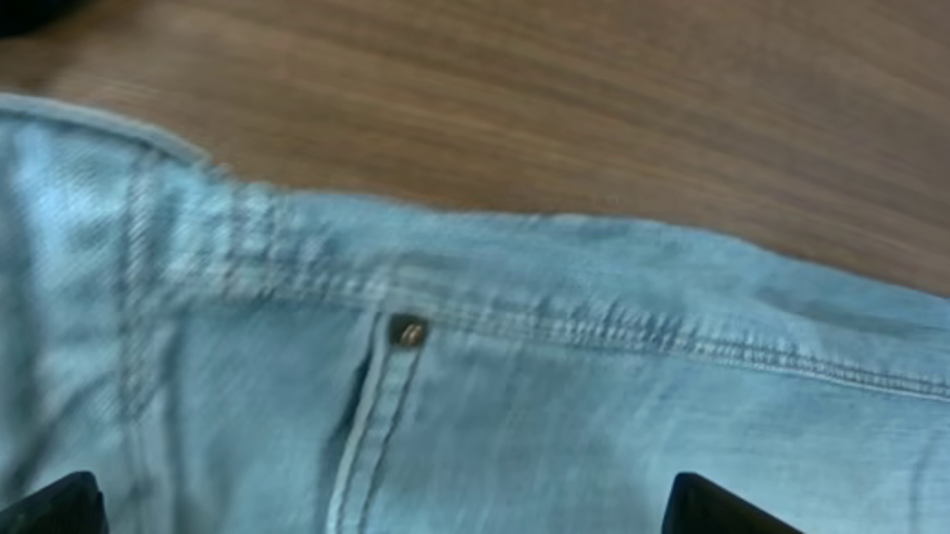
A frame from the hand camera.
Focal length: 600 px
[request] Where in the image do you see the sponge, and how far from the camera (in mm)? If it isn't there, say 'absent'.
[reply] absent
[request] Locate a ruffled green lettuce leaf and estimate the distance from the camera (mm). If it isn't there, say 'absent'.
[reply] absent
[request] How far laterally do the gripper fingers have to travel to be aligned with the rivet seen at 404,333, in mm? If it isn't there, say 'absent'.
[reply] right by 5 mm
